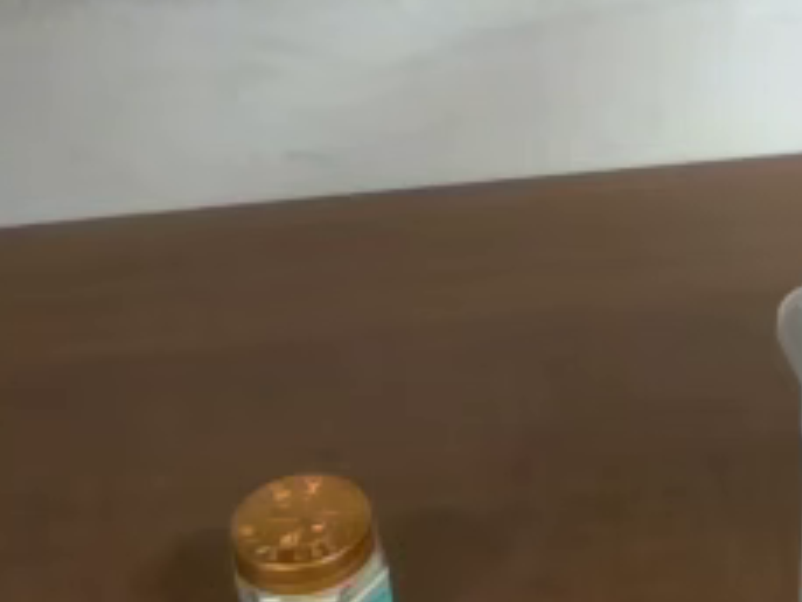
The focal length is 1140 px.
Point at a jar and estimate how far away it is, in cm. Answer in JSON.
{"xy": [302, 526], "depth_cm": 29.9}
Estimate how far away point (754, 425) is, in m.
0.413
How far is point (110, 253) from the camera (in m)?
0.578
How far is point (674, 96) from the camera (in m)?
0.610
